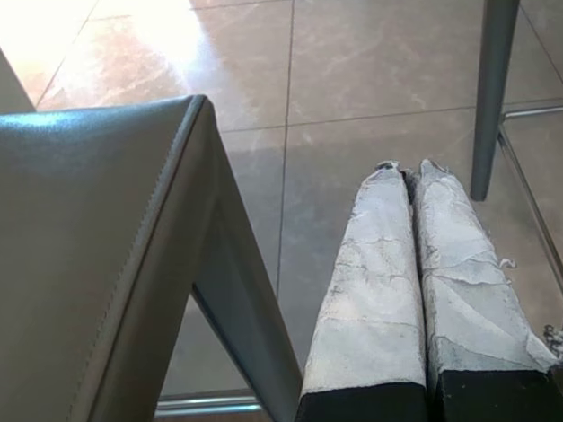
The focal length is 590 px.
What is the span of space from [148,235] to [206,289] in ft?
0.432

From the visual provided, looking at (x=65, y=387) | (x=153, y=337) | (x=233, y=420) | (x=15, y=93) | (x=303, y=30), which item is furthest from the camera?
(x=303, y=30)

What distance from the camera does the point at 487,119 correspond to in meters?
0.900

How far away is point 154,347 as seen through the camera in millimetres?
240

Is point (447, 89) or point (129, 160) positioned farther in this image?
point (447, 89)

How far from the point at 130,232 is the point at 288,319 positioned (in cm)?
69.7

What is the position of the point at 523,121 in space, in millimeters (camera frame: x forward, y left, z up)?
(1161, -507, 188)

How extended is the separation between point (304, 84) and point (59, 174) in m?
1.138

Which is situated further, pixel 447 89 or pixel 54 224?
pixel 447 89

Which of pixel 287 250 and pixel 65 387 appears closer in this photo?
pixel 65 387

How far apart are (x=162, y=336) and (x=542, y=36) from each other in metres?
1.408

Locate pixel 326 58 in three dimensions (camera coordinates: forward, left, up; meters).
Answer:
(1.445, -0.118, 0.379)

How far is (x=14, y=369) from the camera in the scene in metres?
0.213

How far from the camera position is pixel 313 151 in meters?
1.202

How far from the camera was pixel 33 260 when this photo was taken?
24.9cm

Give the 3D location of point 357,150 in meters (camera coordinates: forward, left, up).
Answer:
(1.183, -0.161, 0.125)

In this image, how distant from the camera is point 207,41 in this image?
1.602 meters

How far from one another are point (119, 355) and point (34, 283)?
51mm

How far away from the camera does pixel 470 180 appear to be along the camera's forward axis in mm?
1070

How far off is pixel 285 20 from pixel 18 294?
149.4 cm

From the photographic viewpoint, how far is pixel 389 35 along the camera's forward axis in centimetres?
147.4

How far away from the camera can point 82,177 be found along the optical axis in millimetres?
283

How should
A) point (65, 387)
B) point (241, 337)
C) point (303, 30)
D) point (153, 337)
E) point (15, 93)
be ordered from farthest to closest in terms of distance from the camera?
point (303, 30), point (15, 93), point (241, 337), point (153, 337), point (65, 387)
